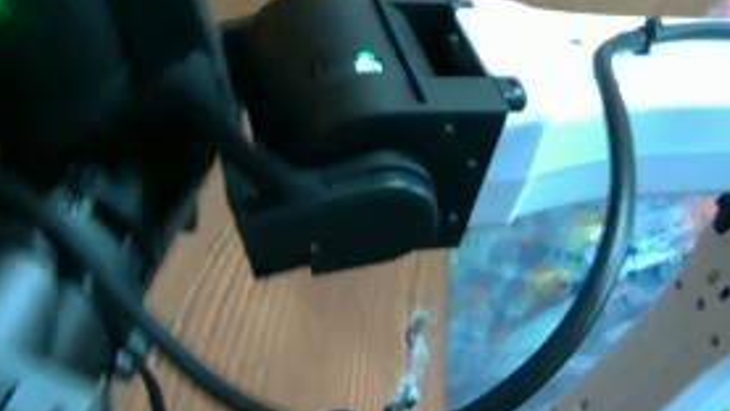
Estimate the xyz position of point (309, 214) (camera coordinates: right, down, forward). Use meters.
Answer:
(-0.014, 0.002, 0.226)

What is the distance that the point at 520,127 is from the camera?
24.5 cm

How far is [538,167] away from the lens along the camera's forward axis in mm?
259

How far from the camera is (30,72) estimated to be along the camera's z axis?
19.9cm

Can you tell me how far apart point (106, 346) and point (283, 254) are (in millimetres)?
51

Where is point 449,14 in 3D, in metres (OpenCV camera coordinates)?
(0.027, -0.061, 0.269)

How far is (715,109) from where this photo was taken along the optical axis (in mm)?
276

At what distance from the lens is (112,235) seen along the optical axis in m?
0.226

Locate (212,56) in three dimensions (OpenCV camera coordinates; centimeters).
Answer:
(-4.0, -4.0, 22.7)

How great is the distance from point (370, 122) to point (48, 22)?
0.081 meters

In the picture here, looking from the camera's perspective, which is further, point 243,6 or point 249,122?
point 243,6

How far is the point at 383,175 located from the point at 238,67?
65 mm

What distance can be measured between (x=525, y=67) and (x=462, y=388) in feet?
3.220

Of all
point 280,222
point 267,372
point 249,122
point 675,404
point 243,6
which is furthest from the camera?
point 243,6

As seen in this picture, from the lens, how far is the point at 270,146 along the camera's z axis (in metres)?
0.236

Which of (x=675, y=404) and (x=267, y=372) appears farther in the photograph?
(x=267, y=372)

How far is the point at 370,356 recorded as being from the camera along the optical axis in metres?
0.767

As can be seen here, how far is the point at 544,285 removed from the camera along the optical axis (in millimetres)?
1107

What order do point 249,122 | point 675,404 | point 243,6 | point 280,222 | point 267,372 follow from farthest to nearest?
point 243,6 > point 267,372 > point 675,404 > point 249,122 > point 280,222

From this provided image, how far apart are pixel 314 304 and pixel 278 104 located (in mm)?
539

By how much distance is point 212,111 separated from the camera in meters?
0.228

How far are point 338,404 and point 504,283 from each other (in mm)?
465

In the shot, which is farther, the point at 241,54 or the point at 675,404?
the point at 675,404
